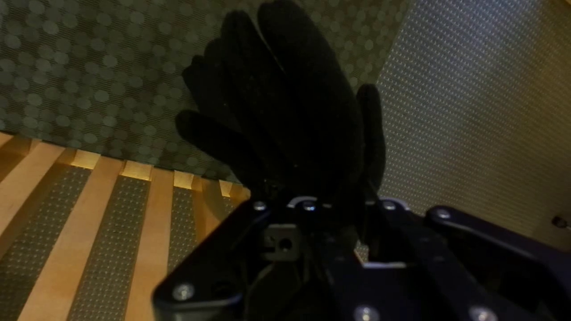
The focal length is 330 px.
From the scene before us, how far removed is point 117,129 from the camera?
39.1cm

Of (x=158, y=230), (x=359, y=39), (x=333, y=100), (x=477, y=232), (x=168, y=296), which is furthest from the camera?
(x=359, y=39)

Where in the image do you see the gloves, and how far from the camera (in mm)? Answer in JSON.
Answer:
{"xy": [294, 102], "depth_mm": 160}

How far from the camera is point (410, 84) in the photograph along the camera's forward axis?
130.1cm

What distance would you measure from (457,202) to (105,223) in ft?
5.471

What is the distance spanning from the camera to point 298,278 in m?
0.124

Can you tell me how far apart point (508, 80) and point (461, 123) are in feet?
0.924

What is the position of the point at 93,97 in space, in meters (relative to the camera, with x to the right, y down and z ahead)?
(-0.221, -0.073, 0.371)

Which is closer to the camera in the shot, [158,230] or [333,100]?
[333,100]

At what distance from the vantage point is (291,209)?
0.412ft

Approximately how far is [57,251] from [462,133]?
1577 millimetres

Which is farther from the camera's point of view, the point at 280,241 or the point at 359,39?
the point at 359,39

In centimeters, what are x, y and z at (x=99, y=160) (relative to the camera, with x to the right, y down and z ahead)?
(-22.5, -0.1, 39.0)

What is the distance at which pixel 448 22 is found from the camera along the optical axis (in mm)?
1251

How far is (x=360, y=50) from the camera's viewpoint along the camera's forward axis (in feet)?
1.503

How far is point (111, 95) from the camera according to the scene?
0.376 metres

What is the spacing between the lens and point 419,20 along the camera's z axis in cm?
121.2

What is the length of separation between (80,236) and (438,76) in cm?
137.3
